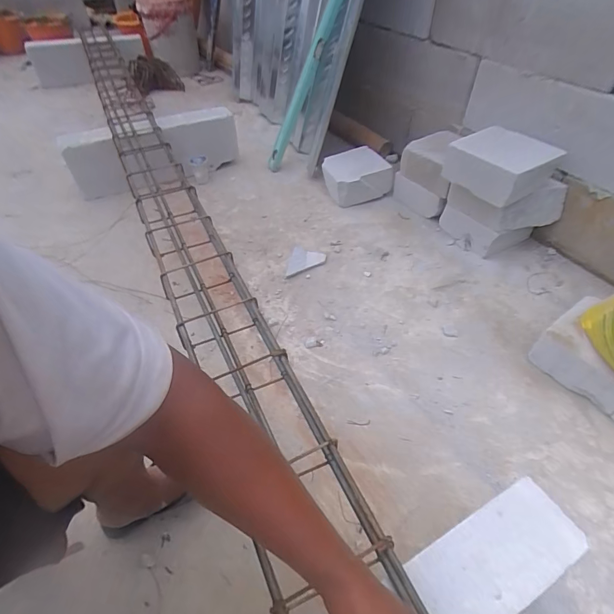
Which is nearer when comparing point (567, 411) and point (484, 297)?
point (567, 411)

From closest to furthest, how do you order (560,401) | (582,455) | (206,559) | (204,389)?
1. (204,389)
2. (206,559)
3. (582,455)
4. (560,401)

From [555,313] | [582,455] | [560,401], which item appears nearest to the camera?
[582,455]

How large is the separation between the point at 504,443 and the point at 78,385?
825 millimetres

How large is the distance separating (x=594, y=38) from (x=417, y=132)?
858 millimetres

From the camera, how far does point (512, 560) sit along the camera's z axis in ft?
1.544

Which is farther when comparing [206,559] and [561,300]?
[561,300]

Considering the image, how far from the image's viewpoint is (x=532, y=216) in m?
1.172

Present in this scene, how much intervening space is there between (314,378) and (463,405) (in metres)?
0.345

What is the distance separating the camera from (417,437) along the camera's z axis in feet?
2.673

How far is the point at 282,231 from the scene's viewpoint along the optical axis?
4.567ft

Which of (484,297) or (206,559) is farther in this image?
(484,297)

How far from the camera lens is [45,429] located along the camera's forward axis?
23.1 centimetres

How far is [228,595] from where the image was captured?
624mm

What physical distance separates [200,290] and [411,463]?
0.565 m

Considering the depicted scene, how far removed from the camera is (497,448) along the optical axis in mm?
790

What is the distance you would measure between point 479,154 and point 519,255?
365 millimetres

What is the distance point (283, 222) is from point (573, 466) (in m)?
1.116

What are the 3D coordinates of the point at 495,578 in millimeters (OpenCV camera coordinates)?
(227, 327, 461)

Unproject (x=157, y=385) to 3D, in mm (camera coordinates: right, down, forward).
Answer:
(-110, 58, 281)

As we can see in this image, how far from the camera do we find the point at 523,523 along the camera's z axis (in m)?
0.497

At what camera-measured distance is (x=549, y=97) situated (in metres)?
1.029

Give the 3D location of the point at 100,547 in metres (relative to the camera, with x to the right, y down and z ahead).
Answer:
(-0.367, 0.426, 0.677)
